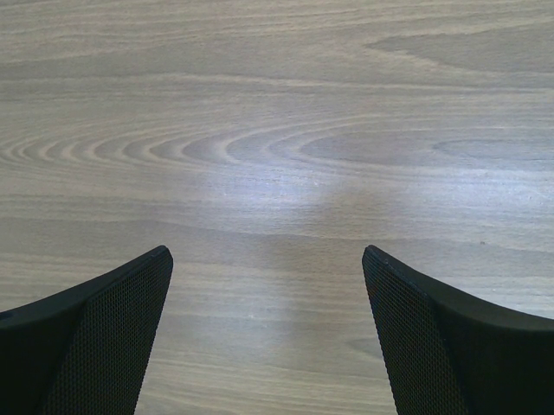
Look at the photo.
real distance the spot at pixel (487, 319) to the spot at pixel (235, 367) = 23.5 centimetres
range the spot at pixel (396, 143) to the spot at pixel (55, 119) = 27.7 centimetres
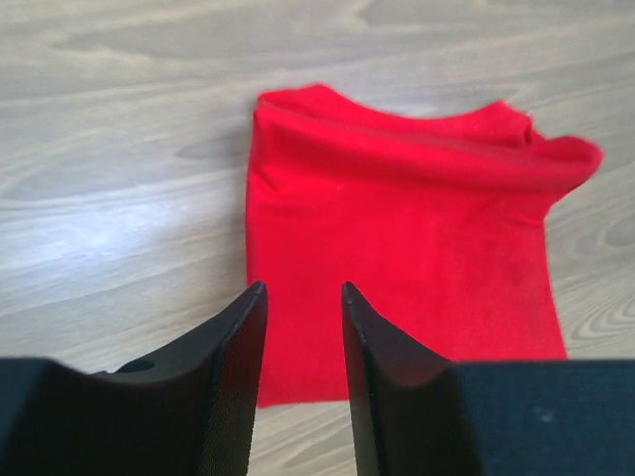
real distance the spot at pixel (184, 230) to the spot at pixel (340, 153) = 10.6 centimetres
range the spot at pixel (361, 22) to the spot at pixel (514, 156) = 14.0 centimetres
